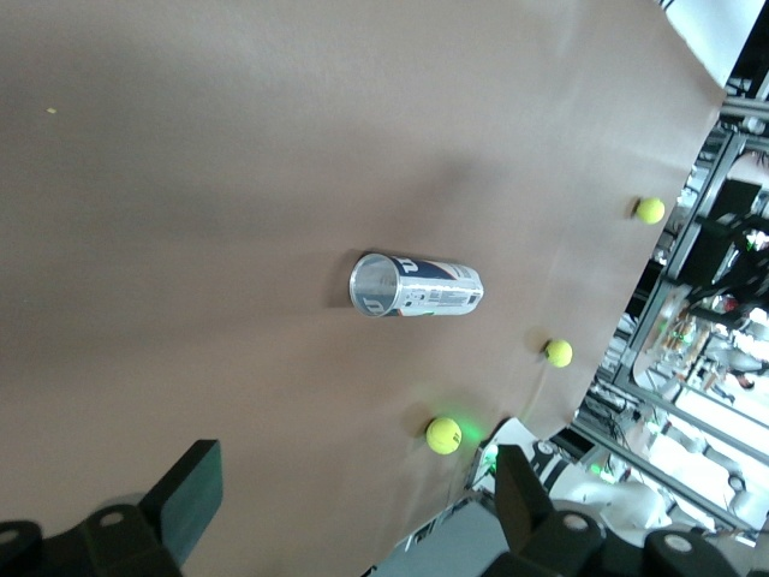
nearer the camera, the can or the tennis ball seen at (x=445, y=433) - the can
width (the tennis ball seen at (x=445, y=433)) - 63 mm
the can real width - 72 mm
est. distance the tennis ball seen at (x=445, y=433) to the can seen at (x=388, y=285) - 426 mm
